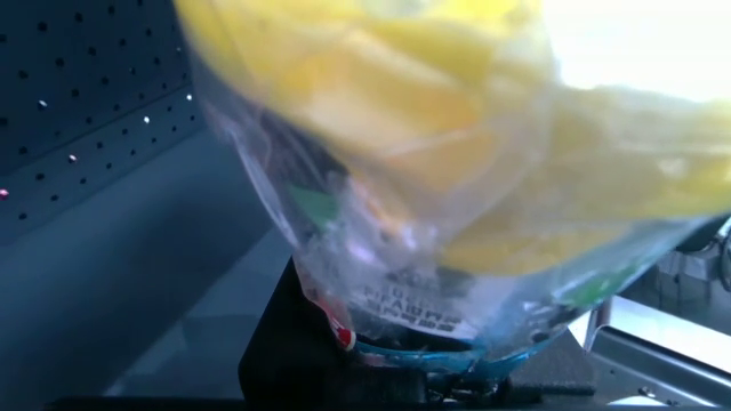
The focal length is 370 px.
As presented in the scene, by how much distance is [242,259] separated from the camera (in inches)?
12.46

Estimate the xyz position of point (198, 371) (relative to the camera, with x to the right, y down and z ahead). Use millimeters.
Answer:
(-113, 106, 251)

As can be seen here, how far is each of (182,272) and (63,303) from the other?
79 mm

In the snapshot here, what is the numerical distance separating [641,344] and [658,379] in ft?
0.137

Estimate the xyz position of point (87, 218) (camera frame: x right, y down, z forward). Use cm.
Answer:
(-23.9, 0.5, 31.8)

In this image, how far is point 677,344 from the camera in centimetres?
44.9

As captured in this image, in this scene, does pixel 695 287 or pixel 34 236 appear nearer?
pixel 34 236

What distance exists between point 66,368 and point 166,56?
0.265 metres

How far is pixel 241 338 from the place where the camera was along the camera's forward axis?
0.271 meters

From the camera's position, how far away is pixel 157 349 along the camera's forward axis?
25.5 centimetres

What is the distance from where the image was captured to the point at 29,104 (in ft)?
0.867

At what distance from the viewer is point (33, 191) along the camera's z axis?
292 millimetres

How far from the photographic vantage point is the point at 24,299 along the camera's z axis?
0.864 feet

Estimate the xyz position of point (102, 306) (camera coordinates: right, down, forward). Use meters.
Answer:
(-0.191, 0.067, 0.269)

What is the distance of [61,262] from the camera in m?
0.287

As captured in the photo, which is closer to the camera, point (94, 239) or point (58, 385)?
point (58, 385)

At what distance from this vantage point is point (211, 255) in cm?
31.5

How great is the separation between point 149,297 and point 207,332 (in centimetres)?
5.5

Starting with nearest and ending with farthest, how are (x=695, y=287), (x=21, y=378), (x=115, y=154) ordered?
(x=21, y=378), (x=115, y=154), (x=695, y=287)

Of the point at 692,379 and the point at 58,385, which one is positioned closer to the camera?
the point at 58,385

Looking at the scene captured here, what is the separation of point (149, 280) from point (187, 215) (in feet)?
0.232

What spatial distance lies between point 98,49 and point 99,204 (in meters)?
0.130

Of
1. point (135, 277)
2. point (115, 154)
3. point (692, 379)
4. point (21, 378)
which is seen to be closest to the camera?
point (21, 378)
